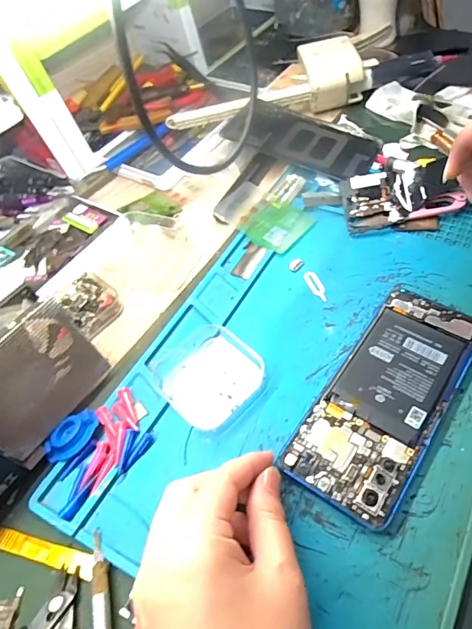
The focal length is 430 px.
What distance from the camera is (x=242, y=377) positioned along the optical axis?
0.309 metres

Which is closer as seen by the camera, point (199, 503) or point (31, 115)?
point (199, 503)

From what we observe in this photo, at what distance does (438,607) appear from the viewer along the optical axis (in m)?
0.206

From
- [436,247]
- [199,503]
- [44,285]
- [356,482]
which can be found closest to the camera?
[199,503]

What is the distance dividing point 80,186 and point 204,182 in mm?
121

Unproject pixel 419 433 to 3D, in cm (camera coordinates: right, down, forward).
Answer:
(11.5, 7.3, 25.0)

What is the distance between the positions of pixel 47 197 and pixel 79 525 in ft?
1.002

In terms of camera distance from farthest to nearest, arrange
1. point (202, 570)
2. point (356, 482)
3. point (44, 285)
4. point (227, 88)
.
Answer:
1. point (227, 88)
2. point (44, 285)
3. point (356, 482)
4. point (202, 570)

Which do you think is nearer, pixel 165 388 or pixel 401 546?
pixel 401 546

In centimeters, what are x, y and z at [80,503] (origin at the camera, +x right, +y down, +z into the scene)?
(-8.8, 11.4, 28.5)

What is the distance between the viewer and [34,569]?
27.4 cm

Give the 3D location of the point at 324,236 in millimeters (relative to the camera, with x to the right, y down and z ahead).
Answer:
(83, -68, 372)

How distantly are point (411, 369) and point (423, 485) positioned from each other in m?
0.073

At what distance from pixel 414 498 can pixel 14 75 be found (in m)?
0.461

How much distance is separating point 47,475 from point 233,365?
0.132 metres

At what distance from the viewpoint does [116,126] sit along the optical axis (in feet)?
1.663

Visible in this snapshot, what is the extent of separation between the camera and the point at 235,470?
235 mm

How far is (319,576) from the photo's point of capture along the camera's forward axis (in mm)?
229

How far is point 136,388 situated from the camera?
0.324 m

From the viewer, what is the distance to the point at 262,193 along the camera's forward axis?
16.25 inches

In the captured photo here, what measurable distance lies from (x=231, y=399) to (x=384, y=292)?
141 millimetres

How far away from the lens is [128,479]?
0.952ft
